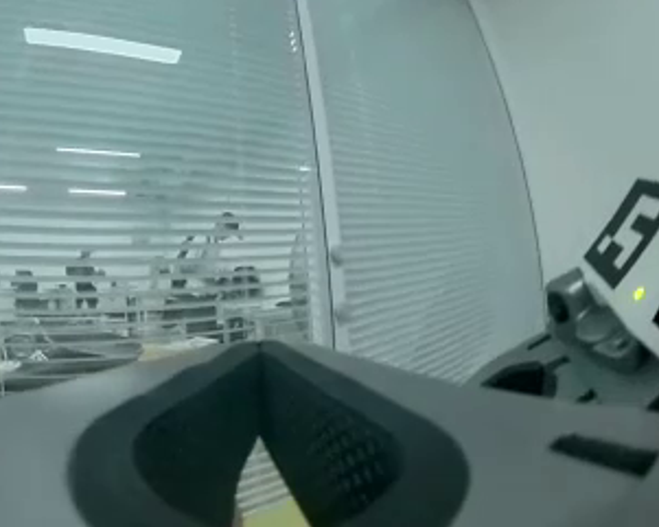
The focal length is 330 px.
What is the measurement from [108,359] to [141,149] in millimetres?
309

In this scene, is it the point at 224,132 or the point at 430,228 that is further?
the point at 430,228

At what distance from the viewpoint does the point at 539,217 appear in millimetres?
1325

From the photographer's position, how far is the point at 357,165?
67.9 cm

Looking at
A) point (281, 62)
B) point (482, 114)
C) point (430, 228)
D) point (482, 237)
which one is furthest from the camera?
point (482, 114)

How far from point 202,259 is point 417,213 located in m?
0.52

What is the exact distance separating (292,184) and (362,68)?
0.39 m

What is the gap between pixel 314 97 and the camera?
61.2cm

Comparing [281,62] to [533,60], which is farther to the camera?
[533,60]

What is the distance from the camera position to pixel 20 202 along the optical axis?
1.022 ft

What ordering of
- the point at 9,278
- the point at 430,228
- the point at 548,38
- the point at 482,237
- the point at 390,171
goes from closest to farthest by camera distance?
the point at 9,278, the point at 390,171, the point at 430,228, the point at 482,237, the point at 548,38

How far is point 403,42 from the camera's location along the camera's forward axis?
849 millimetres

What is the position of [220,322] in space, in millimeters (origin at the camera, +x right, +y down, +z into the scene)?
(-163, 95, 494)

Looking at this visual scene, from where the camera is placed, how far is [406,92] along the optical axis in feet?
2.68

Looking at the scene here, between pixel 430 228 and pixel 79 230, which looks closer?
pixel 79 230

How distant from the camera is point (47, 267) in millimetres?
339

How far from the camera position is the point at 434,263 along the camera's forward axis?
826 millimetres

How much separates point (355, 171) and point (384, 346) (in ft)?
1.19

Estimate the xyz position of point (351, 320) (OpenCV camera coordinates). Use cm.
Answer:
(4.2, 10.7, 64.3)

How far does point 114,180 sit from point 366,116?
0.55 meters

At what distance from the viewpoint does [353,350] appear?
0.64 meters

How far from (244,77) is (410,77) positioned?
536 mm

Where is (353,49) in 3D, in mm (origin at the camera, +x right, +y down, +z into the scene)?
(79, -516, 706)
